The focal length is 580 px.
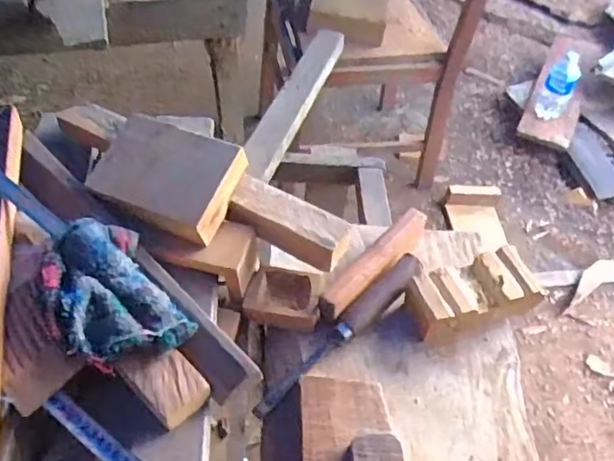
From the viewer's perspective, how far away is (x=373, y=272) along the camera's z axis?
682 millimetres

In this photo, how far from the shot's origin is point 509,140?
2065 millimetres

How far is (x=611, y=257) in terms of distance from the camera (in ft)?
5.617

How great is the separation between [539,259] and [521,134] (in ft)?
1.758

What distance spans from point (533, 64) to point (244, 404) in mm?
2215

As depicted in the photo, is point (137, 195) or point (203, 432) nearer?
point (203, 432)

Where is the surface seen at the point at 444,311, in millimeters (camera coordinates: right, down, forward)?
(152, 89, 646)

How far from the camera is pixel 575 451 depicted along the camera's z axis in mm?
1299

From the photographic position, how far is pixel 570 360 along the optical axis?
1458mm

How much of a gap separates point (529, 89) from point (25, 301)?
6.805ft

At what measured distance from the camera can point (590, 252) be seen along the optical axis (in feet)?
5.677

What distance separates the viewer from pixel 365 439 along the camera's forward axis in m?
0.556

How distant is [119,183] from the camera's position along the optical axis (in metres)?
0.643

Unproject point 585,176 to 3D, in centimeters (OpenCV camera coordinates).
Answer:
(91.3, -17.7, 192.2)

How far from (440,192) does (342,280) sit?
119.9 centimetres

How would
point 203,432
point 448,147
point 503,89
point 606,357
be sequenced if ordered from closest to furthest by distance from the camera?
point 203,432 < point 606,357 < point 448,147 < point 503,89

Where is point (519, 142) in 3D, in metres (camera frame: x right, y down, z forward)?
(0.729, -0.301, 2.009)

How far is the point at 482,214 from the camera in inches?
68.42

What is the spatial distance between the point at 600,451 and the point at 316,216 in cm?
103.1

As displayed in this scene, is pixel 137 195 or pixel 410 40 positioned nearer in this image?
pixel 137 195

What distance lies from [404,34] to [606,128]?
920 mm

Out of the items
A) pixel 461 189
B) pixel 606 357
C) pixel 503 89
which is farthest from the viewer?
pixel 503 89

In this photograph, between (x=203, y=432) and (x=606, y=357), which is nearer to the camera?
(x=203, y=432)
